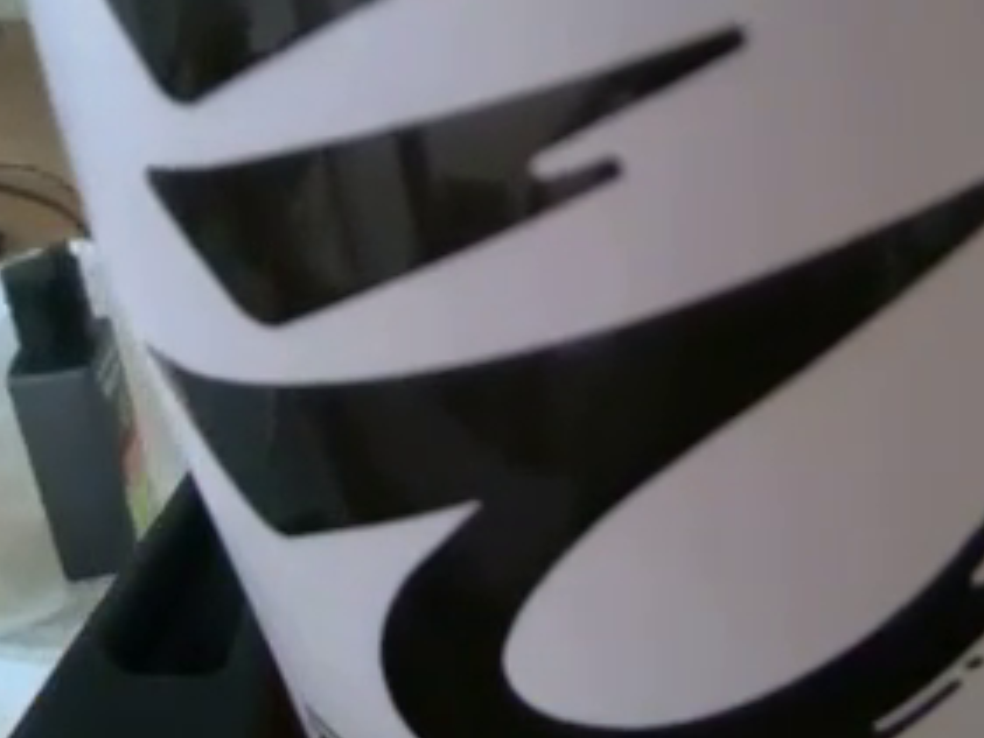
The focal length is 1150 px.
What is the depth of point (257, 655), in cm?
8.3
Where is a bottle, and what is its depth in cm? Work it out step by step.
Pixel: (64, 375)
Edges: (19, 428), (127, 399)
Span in pixels = √((127 − 19)² + (428 − 399)²) = 112 px
Actual span ≈ 3.9 cm
Distance from the camera = focal length × actual span ÷ span in pixels = 1150 × 3.9 ÷ 112 = 40.0 cm
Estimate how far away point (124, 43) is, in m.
0.052
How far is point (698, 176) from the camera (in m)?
0.047
